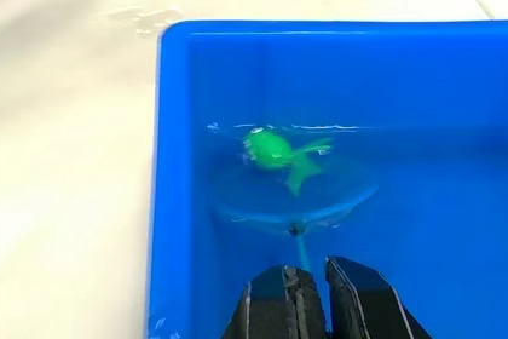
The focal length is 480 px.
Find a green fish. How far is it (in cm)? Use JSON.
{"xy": [266, 148], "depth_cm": 20.3}
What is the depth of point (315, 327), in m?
0.07
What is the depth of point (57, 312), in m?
0.19
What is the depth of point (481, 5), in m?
0.36
